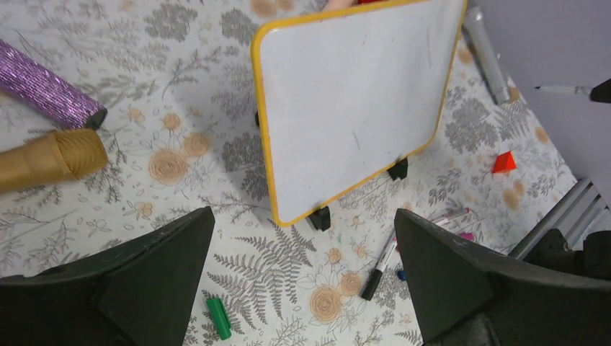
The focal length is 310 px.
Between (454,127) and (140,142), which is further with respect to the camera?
(454,127)

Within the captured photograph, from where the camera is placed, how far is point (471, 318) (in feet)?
0.261

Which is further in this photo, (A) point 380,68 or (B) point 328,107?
(A) point 380,68

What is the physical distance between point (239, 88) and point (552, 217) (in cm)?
61.2

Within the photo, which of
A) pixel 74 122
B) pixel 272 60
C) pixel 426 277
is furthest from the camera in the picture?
pixel 74 122

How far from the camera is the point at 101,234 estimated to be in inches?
11.65

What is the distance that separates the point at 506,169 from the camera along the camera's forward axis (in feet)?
1.763

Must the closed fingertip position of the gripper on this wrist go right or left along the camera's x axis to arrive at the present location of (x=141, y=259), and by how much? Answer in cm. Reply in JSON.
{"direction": "left", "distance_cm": 4.4}

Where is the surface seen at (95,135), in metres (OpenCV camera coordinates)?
(-0.199, -0.038, 0.289)

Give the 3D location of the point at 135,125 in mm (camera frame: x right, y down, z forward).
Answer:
(-189, -56, 340)

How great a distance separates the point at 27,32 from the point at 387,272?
49.6cm

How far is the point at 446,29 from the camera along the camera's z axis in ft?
1.214

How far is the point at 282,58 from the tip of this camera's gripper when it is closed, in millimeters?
151

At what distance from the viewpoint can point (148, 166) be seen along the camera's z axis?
332 mm

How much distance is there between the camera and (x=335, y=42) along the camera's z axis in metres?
0.275

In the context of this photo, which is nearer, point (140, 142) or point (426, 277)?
point (426, 277)

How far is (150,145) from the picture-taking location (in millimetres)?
340

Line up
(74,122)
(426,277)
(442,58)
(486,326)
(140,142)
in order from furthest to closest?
(442,58) > (140,142) > (74,122) > (426,277) > (486,326)

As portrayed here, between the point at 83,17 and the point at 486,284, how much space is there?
18.28 inches

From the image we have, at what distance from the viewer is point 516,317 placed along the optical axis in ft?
0.205

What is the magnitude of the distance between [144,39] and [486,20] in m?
0.719

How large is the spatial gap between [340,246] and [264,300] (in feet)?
0.377

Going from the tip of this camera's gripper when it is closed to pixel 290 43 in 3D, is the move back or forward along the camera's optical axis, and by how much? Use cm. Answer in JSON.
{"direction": "forward", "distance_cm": 9.7}

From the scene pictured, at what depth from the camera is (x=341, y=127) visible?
0.334 m

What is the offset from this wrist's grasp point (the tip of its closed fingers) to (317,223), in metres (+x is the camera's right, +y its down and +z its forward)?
(0.015, 0.037, 0.222)

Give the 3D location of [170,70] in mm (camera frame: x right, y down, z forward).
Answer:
(-167, -130, 377)

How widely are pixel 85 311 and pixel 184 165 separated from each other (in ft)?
0.985
